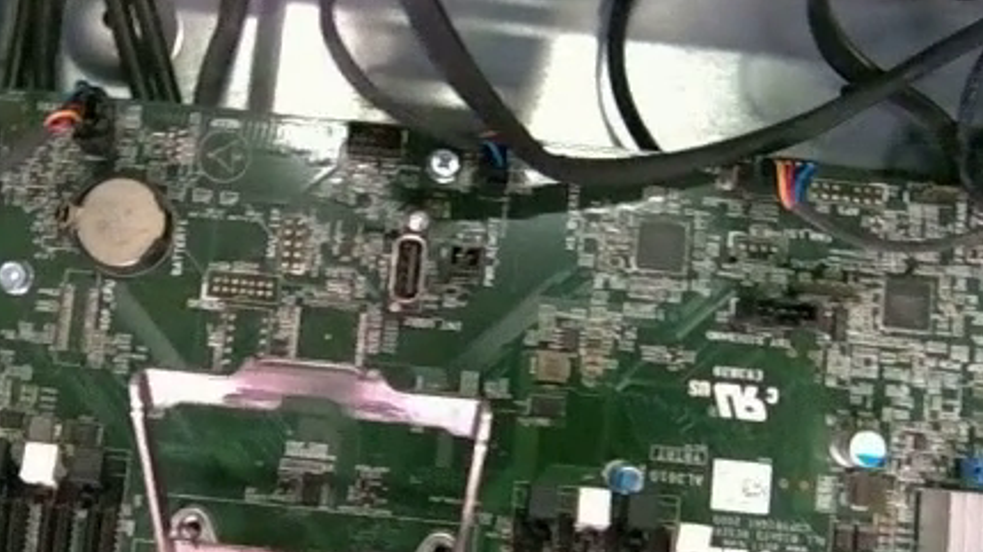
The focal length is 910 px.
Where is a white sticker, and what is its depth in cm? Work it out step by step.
Location: (741, 484)
Opposite edges: (710, 484), (770, 489)
Size in pixels = sqrt((770 - 710)^2 + (489 - 484)^2) = 60 px
True size: about 1.4 cm
Depth = focal length * true size / size in pixels = 910 * 1.4 / 60 = 21.2 cm
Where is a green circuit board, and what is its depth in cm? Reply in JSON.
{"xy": [690, 337], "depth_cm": 20.8}
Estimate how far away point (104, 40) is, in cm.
22.6
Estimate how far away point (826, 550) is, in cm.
20.4
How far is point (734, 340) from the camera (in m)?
0.207
